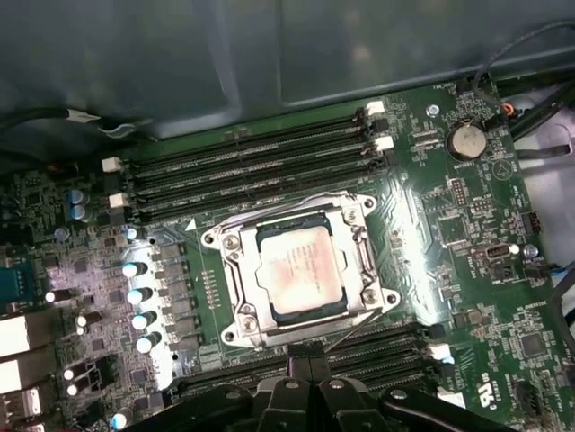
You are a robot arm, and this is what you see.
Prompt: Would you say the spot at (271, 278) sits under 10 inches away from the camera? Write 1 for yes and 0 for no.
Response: 1

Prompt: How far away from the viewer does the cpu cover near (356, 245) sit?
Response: 7.9 inches.

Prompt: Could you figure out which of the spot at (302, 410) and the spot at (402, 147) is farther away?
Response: The spot at (402, 147).

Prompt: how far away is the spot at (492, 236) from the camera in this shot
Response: 8.2 inches.

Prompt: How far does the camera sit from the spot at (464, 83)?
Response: 8.3 inches.

